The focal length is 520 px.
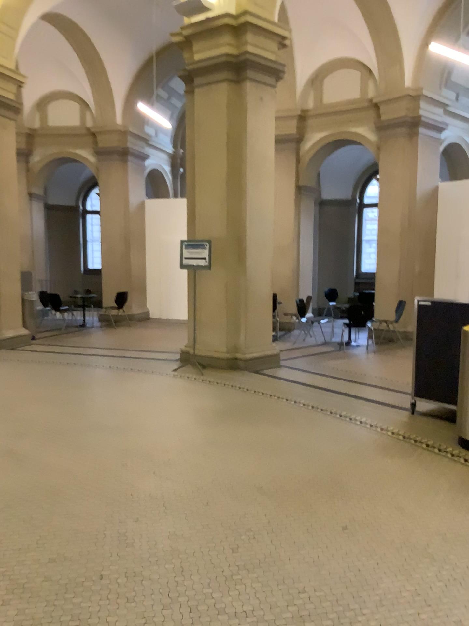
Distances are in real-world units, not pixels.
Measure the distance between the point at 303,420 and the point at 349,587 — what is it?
2486 millimetres

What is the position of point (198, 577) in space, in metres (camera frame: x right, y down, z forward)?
(-0.18, 1.29, 2.55)

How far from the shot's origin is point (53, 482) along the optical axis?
358 cm

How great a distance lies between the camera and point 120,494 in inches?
134

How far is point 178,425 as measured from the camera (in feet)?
15.7

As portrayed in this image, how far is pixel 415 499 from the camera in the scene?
11.1 ft

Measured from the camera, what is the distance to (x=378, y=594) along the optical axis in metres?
2.44

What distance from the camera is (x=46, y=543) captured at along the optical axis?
2830 millimetres

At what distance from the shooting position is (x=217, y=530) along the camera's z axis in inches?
117

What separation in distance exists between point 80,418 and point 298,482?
90.8 inches

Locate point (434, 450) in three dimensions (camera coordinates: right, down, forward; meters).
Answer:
(1.60, 1.11, 4.22)

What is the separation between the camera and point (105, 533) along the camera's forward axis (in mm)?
2928

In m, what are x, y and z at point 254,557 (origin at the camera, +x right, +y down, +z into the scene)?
(0.10, 1.27, 2.71)

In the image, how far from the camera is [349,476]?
370 cm
